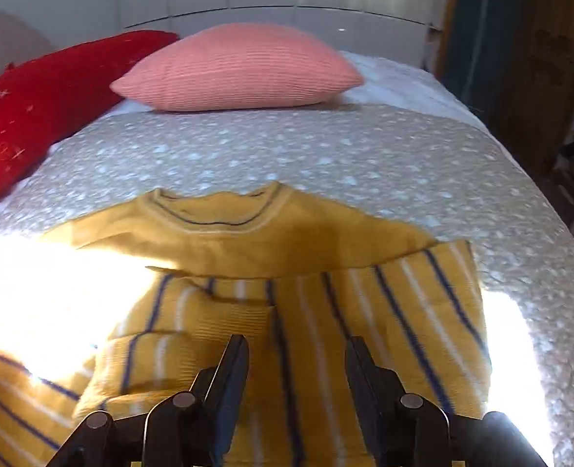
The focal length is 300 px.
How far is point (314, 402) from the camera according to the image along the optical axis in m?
0.149

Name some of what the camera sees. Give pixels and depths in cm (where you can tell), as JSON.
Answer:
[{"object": "wooden door", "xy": [520, 50]}, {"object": "pink cushion", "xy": [237, 67], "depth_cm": 41.6}, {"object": "yellow knit sweater", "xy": [329, 318], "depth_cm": 19.2}]

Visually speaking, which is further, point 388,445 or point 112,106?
point 112,106

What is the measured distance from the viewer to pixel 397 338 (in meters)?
0.177

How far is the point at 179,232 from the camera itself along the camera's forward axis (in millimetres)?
250

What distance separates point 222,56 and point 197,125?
122mm

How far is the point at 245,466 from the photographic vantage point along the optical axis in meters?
0.120

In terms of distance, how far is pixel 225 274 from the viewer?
22.0cm

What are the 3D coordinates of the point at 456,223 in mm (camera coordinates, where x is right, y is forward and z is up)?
(181, 286, 15)

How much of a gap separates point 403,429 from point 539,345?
22.1cm

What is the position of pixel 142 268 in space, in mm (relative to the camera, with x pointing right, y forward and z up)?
(-114, 215, -25)

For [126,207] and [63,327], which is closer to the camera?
[63,327]

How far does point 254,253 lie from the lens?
0.235 meters

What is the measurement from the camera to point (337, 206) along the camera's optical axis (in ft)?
0.896

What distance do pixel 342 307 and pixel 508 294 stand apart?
165 millimetres

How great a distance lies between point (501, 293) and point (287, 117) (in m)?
0.402

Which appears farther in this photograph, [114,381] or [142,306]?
[142,306]

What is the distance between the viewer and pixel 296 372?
0.538 ft
